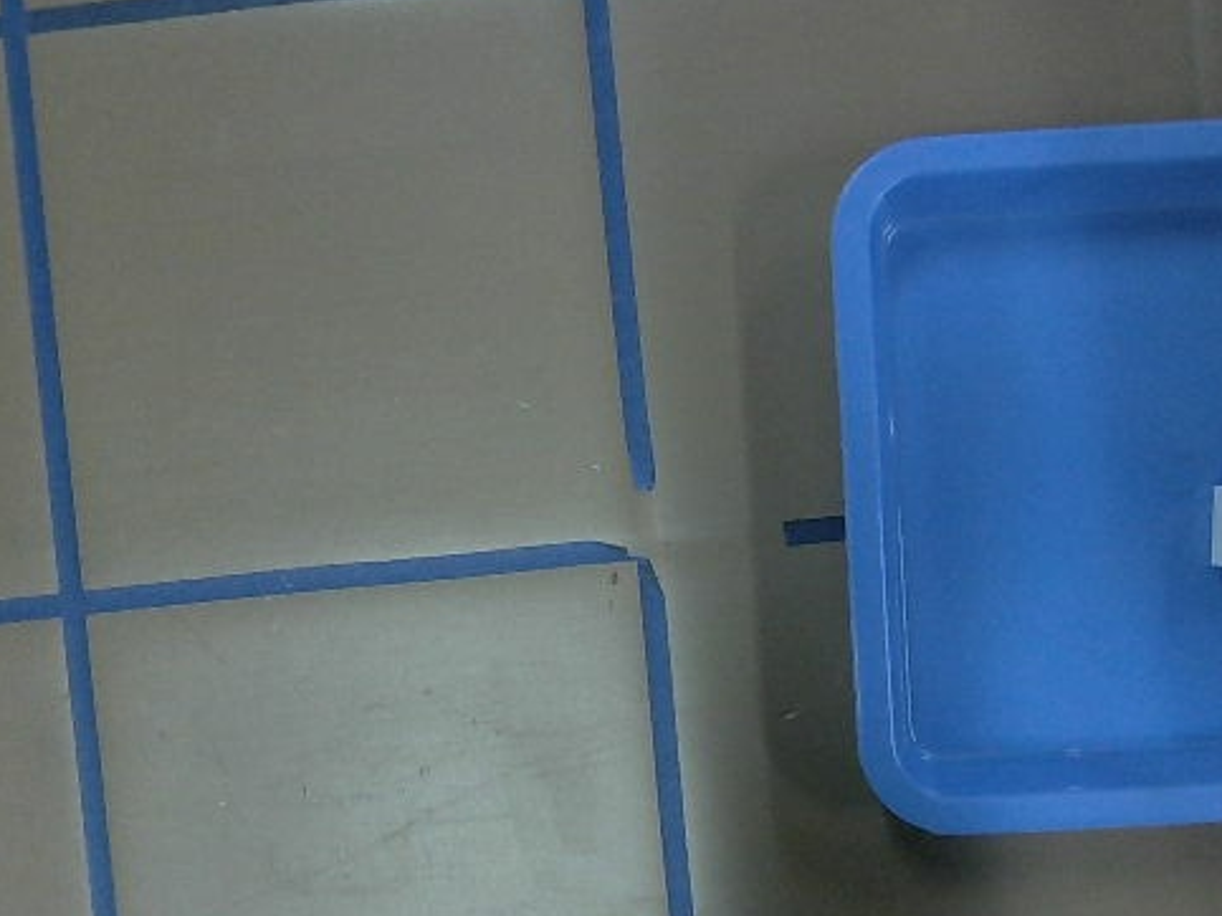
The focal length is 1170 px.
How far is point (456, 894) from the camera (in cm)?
48.8
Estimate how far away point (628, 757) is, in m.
0.484
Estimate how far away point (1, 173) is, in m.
0.484
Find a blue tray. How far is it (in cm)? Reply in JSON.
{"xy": [1101, 325], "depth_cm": 47.3}
